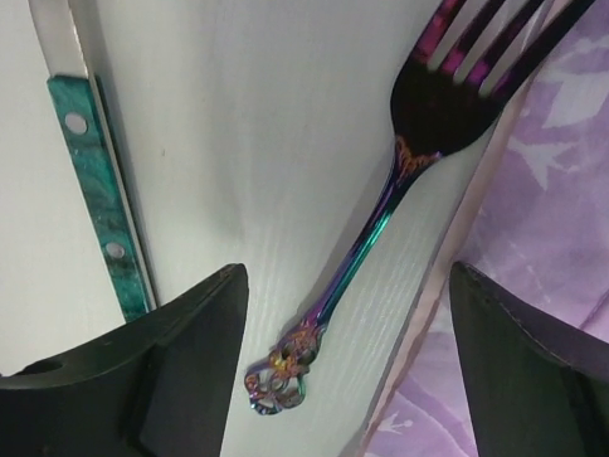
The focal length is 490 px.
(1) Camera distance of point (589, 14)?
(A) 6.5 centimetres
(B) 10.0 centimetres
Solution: (B)
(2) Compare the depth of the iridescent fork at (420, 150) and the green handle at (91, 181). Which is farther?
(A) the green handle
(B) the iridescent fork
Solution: (A)
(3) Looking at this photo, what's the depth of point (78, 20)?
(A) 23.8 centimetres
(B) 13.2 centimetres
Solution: (B)
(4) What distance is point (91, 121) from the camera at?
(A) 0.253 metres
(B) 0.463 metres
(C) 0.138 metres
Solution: (C)
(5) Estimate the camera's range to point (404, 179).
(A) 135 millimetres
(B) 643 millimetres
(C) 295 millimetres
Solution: (A)
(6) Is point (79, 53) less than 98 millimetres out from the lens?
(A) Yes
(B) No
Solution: (B)
